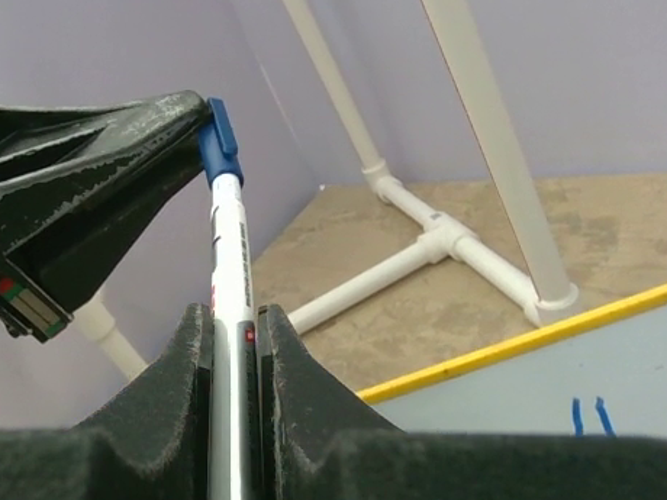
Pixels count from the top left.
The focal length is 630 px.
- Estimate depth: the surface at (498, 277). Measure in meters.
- About 0.603 m from the camera.
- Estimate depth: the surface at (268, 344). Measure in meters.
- About 0.119 m from the camera.
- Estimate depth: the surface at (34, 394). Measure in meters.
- About 0.674 m from the camera.
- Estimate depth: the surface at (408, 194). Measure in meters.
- About 0.785 m from the camera.
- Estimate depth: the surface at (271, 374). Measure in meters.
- About 0.105 m from the camera.
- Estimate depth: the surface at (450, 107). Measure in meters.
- About 0.771 m from the camera.
